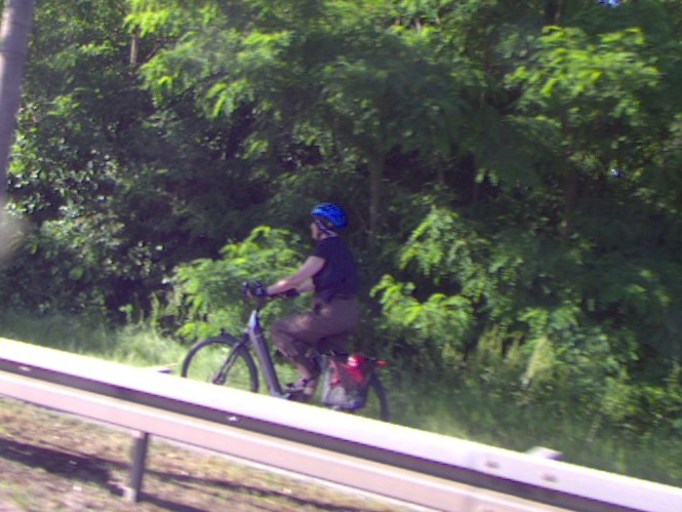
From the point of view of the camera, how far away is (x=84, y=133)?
490 inches

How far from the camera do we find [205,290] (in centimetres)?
1046

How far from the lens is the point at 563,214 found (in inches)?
521

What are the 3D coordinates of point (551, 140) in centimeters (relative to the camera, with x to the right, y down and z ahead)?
(218, -121, 1174)

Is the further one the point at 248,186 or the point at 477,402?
the point at 248,186

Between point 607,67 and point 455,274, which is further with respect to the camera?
point 455,274

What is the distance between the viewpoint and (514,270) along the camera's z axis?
1149 cm

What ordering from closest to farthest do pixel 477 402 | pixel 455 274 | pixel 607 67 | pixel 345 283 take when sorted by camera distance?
1. pixel 345 283
2. pixel 607 67
3. pixel 477 402
4. pixel 455 274

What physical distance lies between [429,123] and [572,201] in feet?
12.4

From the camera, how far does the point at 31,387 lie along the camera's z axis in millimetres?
5282

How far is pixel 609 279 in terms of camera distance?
11.4 meters

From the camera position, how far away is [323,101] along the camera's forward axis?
37.4ft

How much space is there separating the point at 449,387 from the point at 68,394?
654 centimetres

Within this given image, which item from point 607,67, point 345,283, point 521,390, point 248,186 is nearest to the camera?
point 345,283

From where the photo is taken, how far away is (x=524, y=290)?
469 inches

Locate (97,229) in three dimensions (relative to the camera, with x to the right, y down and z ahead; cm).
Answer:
(-330, -35, 1347)

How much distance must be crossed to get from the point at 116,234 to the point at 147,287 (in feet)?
2.56

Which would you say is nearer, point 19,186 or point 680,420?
point 680,420

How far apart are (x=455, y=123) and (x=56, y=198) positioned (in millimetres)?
6691

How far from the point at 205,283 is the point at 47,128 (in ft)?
11.3

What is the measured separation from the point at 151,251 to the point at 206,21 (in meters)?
3.43

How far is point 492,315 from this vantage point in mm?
12594

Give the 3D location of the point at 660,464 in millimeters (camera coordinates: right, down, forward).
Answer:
(2463, 1597, 8910)
